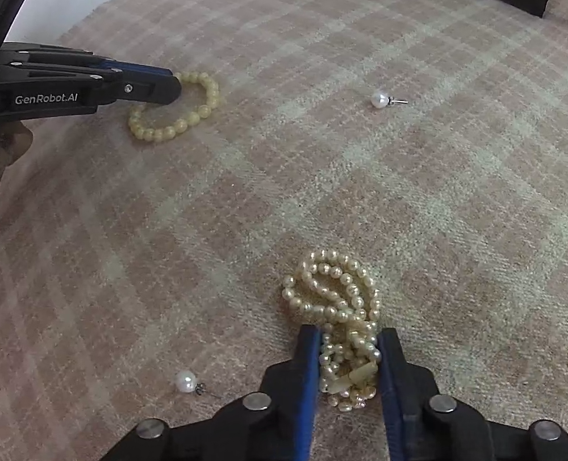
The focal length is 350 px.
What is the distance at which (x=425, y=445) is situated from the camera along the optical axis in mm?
56

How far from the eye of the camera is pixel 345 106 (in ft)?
0.558

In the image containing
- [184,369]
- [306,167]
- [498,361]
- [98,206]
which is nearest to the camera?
[498,361]

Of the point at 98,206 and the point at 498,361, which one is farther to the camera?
the point at 98,206

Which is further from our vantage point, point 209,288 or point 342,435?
point 209,288

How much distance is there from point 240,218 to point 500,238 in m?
0.109

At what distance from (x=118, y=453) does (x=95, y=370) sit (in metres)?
0.098

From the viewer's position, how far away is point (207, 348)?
0.127 m

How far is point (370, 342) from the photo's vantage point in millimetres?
106

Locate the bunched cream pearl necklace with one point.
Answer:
(333, 299)

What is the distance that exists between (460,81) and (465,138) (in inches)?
1.85

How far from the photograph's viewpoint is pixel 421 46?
188 millimetres

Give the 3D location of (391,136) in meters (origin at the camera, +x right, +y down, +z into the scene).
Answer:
(0.050, -0.045, 0.156)

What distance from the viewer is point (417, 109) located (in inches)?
6.36

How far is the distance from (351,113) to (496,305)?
0.372 ft

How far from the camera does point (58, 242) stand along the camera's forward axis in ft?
0.565

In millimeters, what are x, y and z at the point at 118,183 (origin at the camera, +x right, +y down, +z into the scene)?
(-93, -26, 179)

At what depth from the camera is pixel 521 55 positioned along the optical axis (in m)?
0.174
